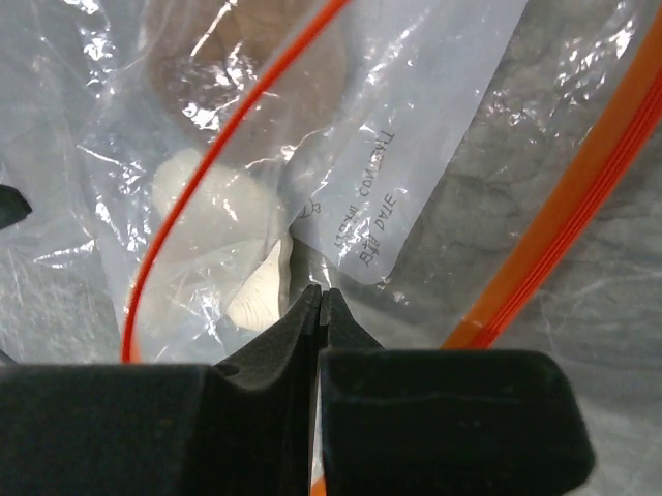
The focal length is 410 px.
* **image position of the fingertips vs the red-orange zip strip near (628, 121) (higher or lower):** lower
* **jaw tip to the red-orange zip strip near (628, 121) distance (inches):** 4.0
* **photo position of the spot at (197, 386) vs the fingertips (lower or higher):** lower
